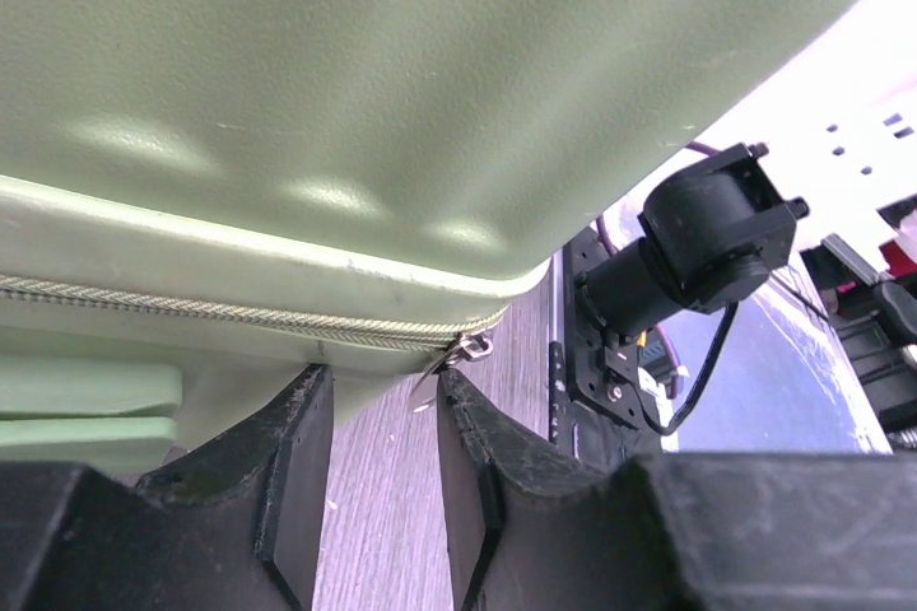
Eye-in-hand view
What depth would a depth sensor at the camera report for the zip slider?
a) 14 centimeters
b) 51 centimeters
c) 27 centimeters
d) 7 centimeters
-> a) 14 centimeters
Which way is the zip slider from the fingertips, left or right, and how far?
a) right: 2 centimeters
b) left: 2 centimeters
-> a) right: 2 centimeters
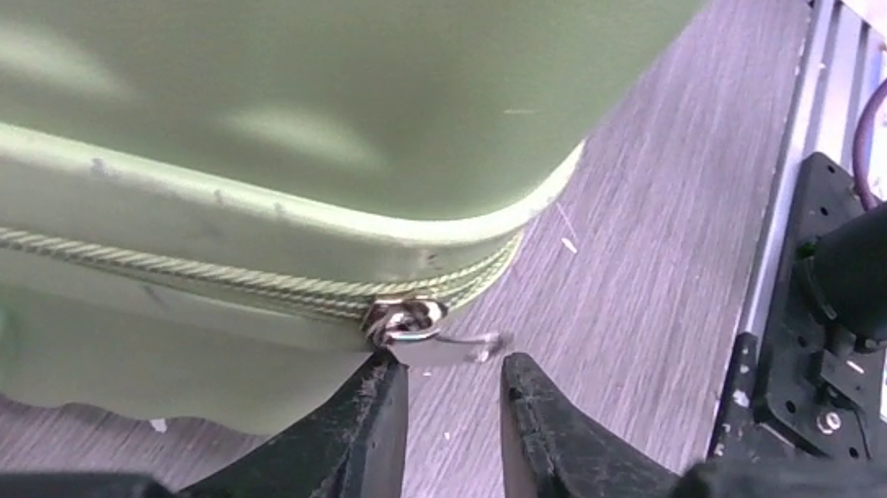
What depth would a depth sensor at the camera report for the zip slider?
a) 8 centimeters
b) 12 centimeters
c) 17 centimeters
-> b) 12 centimeters
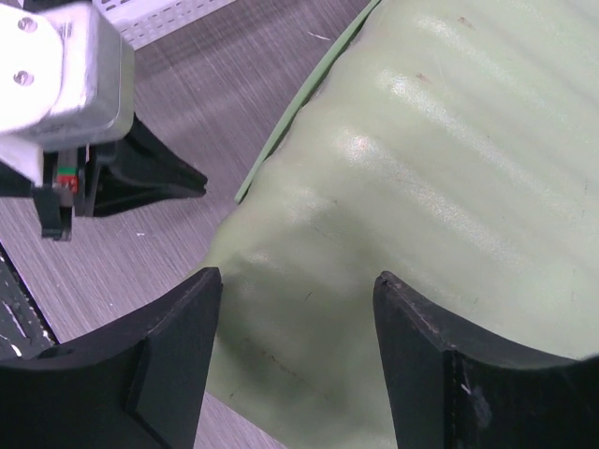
What depth would a depth sensor at the camera report for the white perforated basket near column 146, row 19?
a) 68 centimeters
b) 33 centimeters
c) 8 centimeters
d) 16 centimeters
-> b) 33 centimeters
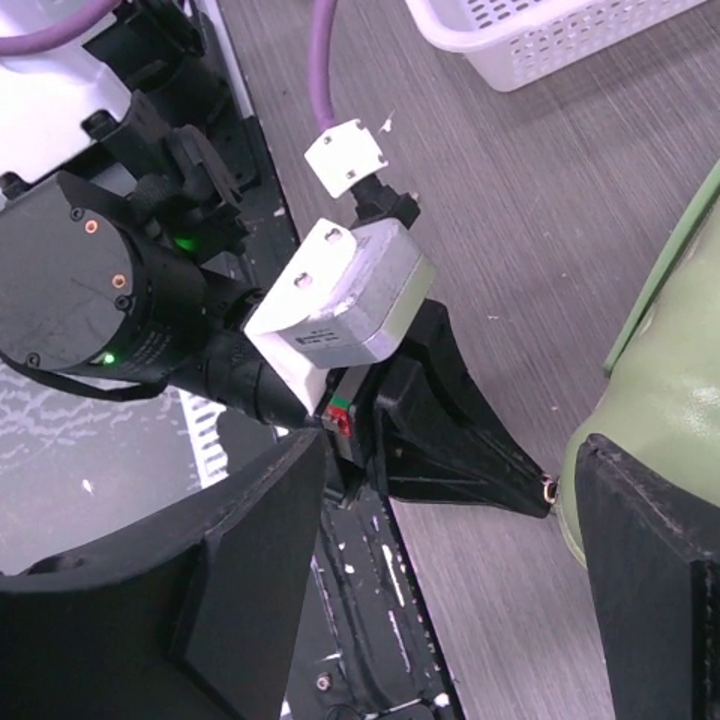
What depth would a depth sensor at the camera report for the white perforated basket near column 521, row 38?
a) 136 centimeters
b) 75 centimeters
c) 42 centimeters
-> c) 42 centimeters
